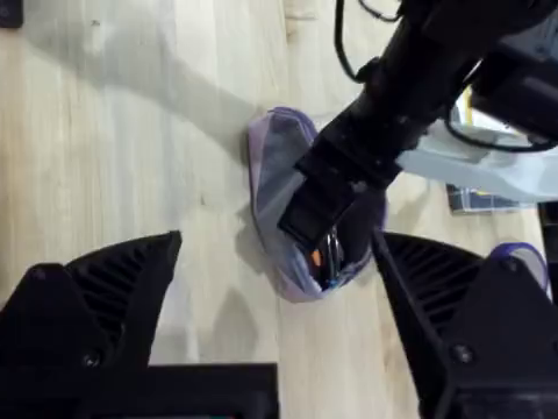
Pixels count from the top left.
**Question:** Say whether the spot at 462,59 is located less than 17 cm from the camera that shot this.
**Answer:** no

**Question:** Can you tell how far the spot at 204,23 is from the camera (cm)?
**Answer:** 49.1 cm

**Question:** Depth to the spot at 394,326, please. In cm, please.
**Answer:** 53.6 cm

**Question:** How far away does the spot at 474,42 sit from the point where this was shot (cm)?
**Answer:** 22.5 cm

**Question:** Compute the depth of the spot at 269,242 in camera coordinates. In cm, please.
**Answer:** 47.5 cm

**Question:** Range to the spot at 307,94 (cm)?
**Answer:** 53.3 cm

**Question:** Is the spot at 113,141 less than 30 cm away from where the picture was taken?
**Answer:** no

**Question:** What's the as-the-crow-flies distance from the spot at 394,326 to the spot at 474,42 (cm)?
**Answer:** 39.2 cm

